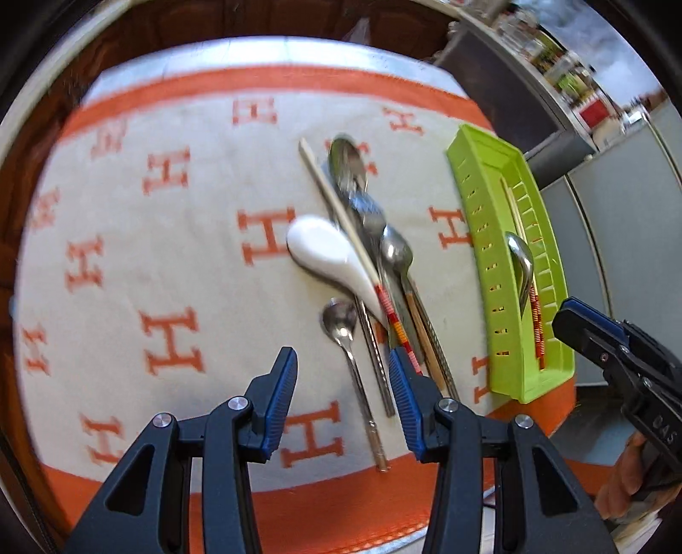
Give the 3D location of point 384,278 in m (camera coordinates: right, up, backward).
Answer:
(0.035, 0.008, -0.200)

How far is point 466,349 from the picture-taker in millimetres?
215

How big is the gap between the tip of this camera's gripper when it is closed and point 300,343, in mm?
57

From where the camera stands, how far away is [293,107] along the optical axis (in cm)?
23.0

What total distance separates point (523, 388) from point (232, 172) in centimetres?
30.9

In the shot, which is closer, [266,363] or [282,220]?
[266,363]

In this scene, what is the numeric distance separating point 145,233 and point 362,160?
20.6cm

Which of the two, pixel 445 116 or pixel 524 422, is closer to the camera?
pixel 524 422

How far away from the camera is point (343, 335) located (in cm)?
18.8

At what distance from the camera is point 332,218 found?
209 millimetres

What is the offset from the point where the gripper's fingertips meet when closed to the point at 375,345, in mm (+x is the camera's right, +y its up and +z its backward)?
(27, -7, -59)

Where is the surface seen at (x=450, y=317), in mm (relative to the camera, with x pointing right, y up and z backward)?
(99, -25, -218)

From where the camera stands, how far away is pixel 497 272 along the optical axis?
21.1 centimetres

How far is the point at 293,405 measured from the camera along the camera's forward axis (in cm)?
16.9

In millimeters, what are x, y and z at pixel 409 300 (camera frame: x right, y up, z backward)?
(56, -9, -204)

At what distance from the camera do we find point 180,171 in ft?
0.603

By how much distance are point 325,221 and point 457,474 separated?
192mm

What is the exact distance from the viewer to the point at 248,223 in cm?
19.0

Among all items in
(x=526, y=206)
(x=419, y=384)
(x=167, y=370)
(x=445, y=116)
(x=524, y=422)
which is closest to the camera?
(x=524, y=422)

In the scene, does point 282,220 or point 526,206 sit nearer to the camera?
point 282,220

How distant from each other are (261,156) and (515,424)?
9.87 inches

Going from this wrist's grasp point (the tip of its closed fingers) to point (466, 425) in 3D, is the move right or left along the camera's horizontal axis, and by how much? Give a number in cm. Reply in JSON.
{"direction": "right", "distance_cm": 3.9}

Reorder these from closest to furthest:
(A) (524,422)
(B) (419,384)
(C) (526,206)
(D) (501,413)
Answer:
1. (A) (524,422)
2. (B) (419,384)
3. (D) (501,413)
4. (C) (526,206)

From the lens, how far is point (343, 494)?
0.521 ft

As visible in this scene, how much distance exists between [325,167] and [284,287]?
116 millimetres

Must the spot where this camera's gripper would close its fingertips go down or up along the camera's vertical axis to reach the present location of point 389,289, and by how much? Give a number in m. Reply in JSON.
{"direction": "up", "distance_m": 0.034}

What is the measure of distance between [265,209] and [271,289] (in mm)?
66
